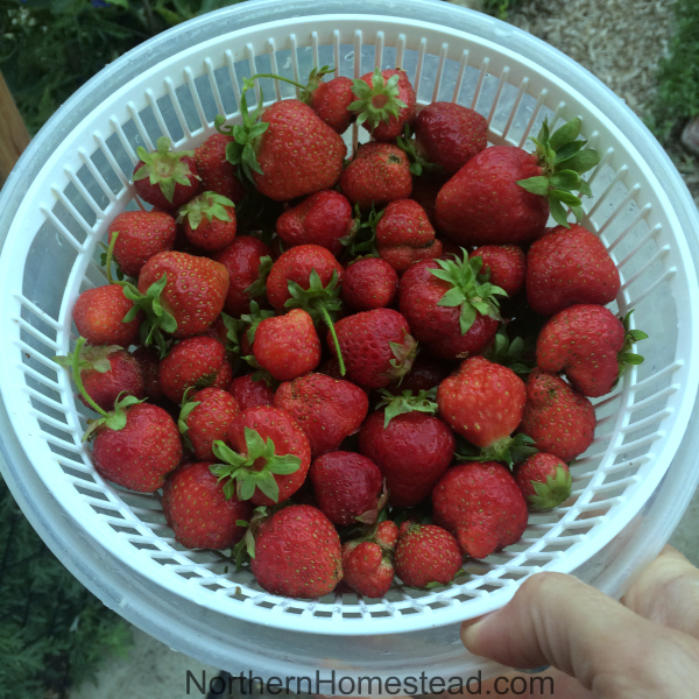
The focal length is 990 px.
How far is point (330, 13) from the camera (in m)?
0.371
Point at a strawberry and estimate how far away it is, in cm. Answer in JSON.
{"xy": [516, 189], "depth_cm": 34.0}
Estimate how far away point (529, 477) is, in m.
0.331
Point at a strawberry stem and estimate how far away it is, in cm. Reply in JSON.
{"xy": [333, 338], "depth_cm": 33.9}
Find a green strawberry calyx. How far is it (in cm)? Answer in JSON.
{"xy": [562, 169], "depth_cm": 34.2}
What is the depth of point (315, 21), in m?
0.364
